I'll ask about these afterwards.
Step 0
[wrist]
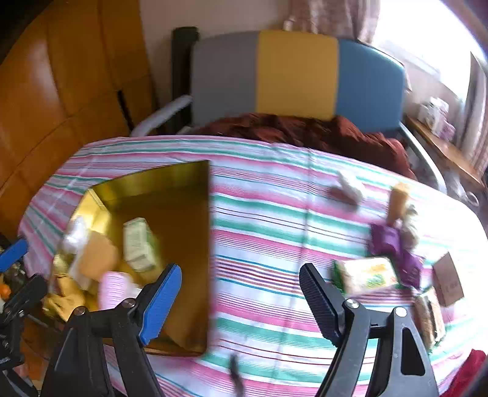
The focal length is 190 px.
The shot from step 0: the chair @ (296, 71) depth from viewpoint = 64.5 centimetres
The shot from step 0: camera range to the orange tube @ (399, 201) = 22.3 centimetres
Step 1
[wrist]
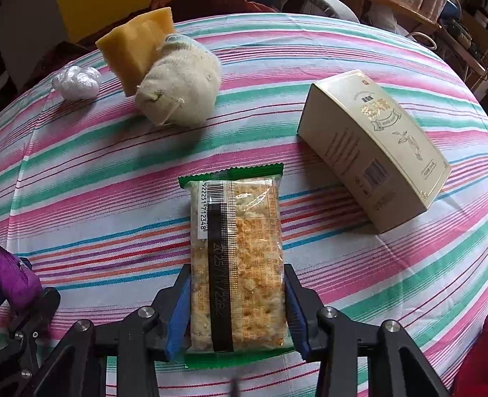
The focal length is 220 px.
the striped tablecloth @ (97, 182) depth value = 14.3 centimetres
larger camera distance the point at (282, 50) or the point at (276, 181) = The point at (282, 50)
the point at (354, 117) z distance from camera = 10.5 centimetres
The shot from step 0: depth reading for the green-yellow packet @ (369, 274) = 19.1 centimetres
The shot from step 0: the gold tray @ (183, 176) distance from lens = 31.5 centimetres
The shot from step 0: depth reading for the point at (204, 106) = 89.4 centimetres
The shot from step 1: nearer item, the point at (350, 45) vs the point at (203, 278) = The point at (203, 278)
